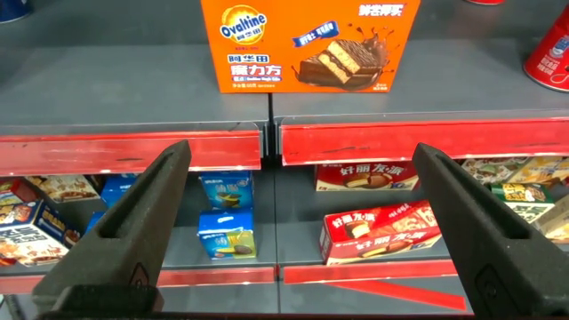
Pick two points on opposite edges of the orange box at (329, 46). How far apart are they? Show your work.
True span ~ 17.6 cm
Endpoints: (210, 46), (404, 46)
Apparent span = 404 - 210 = 194 px
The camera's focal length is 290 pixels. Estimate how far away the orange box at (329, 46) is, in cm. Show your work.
Distance = focal length * true span / apparent span = 290 * 17.6 / 194 = 26.3 cm
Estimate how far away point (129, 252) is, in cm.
7.1
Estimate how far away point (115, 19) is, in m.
0.379
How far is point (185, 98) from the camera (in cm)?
29.8
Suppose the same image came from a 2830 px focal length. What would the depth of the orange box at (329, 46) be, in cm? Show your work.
Distance = focal length * true span / apparent span = 2830 * 17.6 / 194 = 256.7 cm
